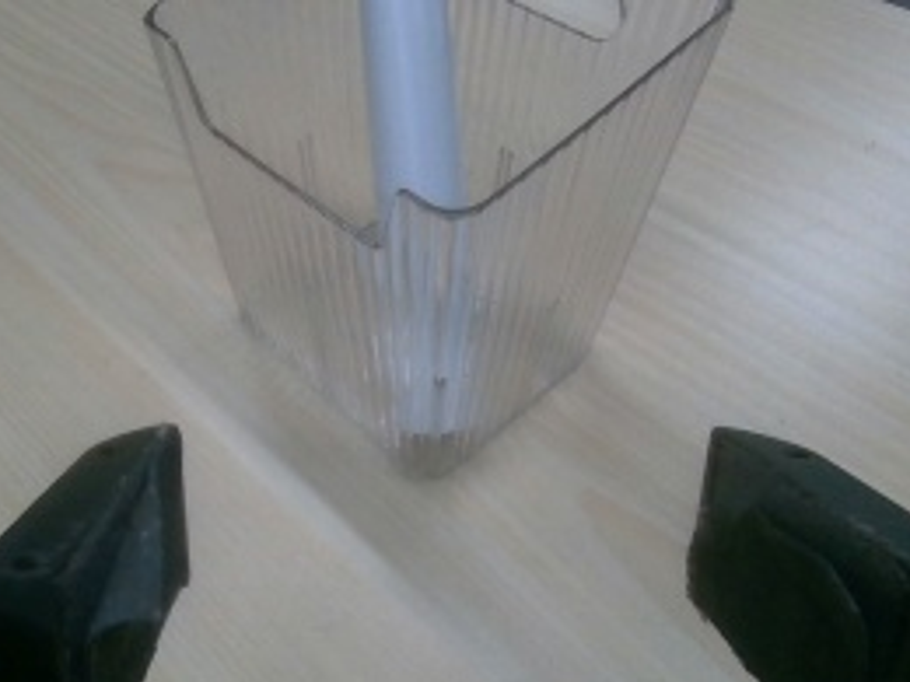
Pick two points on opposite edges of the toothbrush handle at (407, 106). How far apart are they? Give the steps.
Real size: about 2.1 cm
Edge pixels: (372, 110), (452, 103)
Size in the image = sqrt((452 - 372)^2 + (110 - 103)^2) = 80 px
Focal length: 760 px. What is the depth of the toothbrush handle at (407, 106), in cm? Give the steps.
Depth = focal length * real size / size in the image = 760 * 2.1 / 80 = 19.9 cm
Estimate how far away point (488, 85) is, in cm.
22.9
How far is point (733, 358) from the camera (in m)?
0.257
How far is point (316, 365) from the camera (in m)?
0.236
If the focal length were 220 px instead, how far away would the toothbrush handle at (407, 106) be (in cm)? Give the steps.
Depth = focal length * real size / size in the image = 220 * 2.1 / 80 = 5.8 cm
